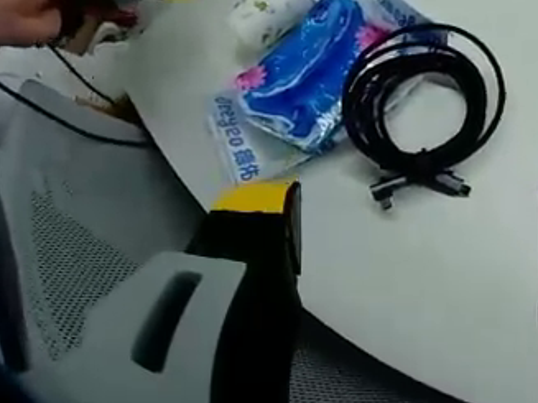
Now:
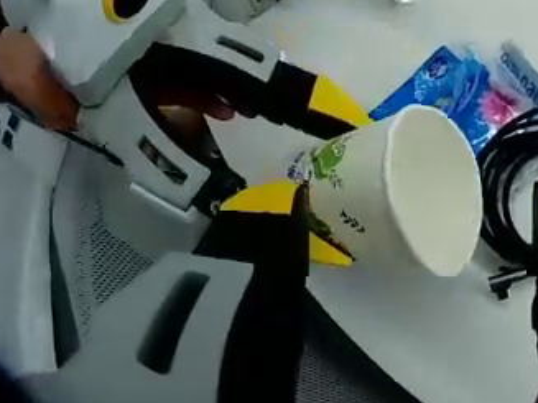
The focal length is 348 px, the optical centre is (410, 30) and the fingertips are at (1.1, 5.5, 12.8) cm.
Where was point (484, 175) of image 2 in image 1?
[356, 94]
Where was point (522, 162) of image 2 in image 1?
[395, 83]
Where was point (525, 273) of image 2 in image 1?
[403, 179]
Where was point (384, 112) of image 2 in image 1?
[274, 57]
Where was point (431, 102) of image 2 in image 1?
[314, 42]
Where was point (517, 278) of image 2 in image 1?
[397, 185]
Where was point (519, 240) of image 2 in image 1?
[396, 151]
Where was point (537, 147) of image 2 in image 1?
[410, 69]
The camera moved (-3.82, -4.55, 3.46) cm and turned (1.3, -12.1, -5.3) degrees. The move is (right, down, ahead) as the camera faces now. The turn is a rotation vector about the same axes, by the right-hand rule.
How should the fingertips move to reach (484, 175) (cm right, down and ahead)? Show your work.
Same point in image 1: (356, 94)
Lens distortion: too large to triangulate
Depth ≈ 21.5 cm
Right of the camera ≈ 4.9 cm
Down from the camera ≈ 9.7 cm
From the fingertips = (right, down, depth) − fingertips = (4.9, 9.7, 21.5) − (1.1, 5.5, 12.8) = (3.8, 4.2, 8.7) cm
If I closed now, would that point be between the fingertips? no
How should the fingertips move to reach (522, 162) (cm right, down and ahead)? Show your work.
Same point in image 1: (395, 83)
Lens distortion: too large to triangulate
Depth ≈ 22.0 cm
Right of the camera ≈ 7.7 cm
Down from the camera ≈ 9.1 cm
From the fingertips = (right, down, depth) − fingertips = (7.7, 9.1, 22.0) − (1.1, 5.5, 12.8) = (6.6, 3.6, 9.2) cm
If I closed now, would that point be between the fingertips? no
